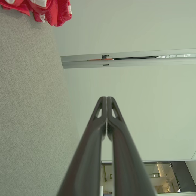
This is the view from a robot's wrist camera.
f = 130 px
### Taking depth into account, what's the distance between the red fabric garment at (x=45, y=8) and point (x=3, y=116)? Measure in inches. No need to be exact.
Close to 7 in.

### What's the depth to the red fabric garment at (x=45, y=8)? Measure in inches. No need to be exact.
It's about 8 in away.

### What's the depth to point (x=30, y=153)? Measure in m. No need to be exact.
It's 0.24 m away.

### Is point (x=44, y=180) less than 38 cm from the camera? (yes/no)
Yes

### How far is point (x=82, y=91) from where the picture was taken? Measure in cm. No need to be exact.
85 cm, roughly.

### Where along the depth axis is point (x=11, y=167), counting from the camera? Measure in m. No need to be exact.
Its depth is about 0.19 m.

